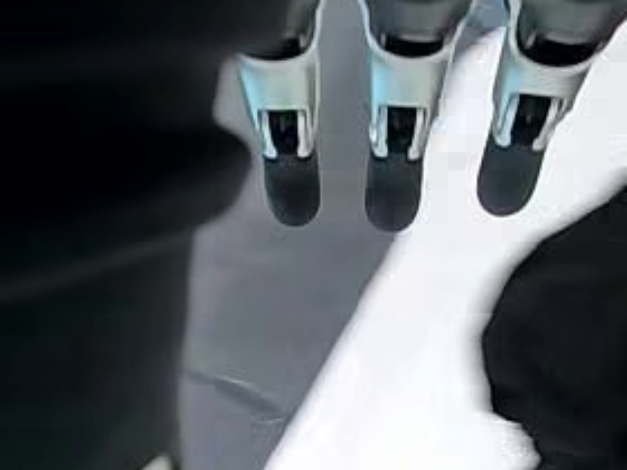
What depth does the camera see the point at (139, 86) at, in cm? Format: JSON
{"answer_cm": 5.5}
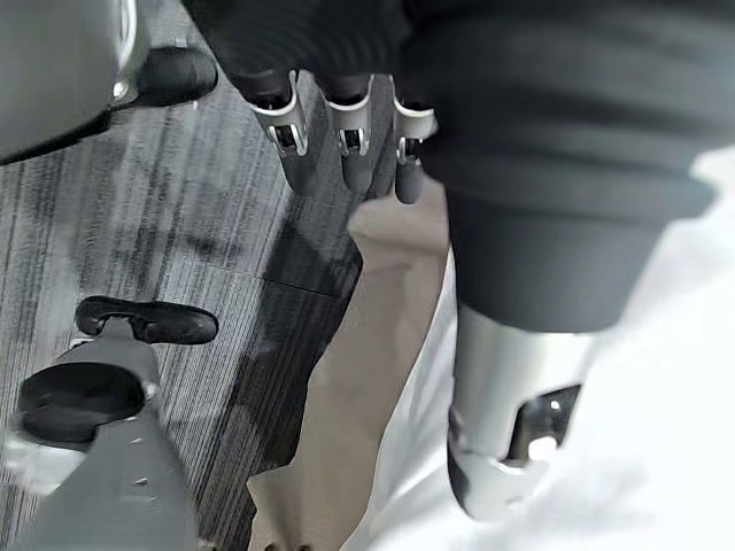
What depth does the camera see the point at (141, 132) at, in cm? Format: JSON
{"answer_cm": 54.1}
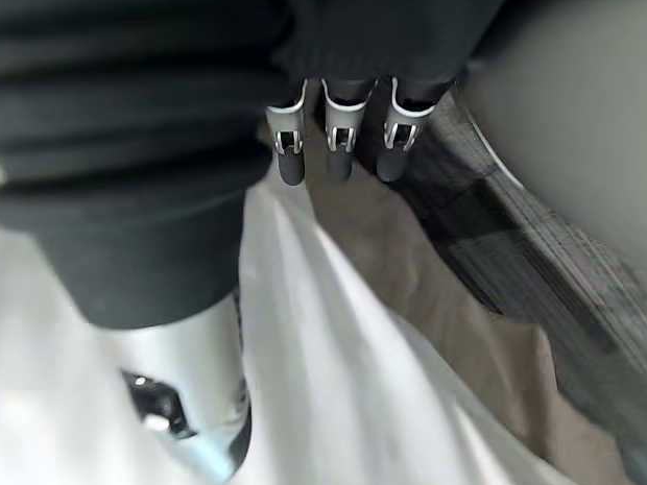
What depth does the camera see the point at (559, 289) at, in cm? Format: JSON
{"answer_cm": 67.9}
